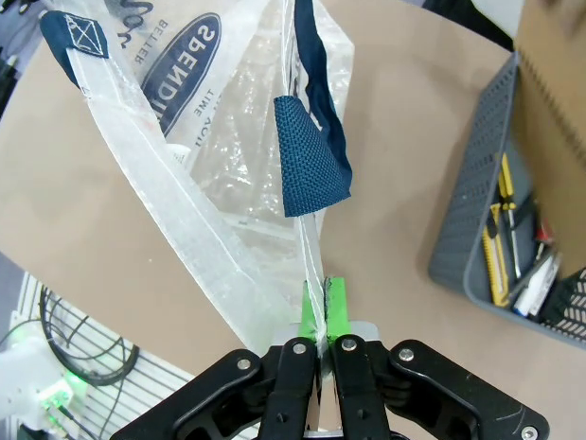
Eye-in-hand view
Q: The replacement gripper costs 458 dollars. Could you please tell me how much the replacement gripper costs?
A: 458 dollars.
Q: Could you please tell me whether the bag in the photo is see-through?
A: Yes, it is.
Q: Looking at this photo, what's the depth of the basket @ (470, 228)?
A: Approximately 29.5 cm.
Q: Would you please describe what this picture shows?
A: A black gripper with green fingertips holds the edge of a clear plastic bag with blue straps over a tan table, beside a grey basket of tools and pens.
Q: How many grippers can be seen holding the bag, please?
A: There is one gripper holding the bag.
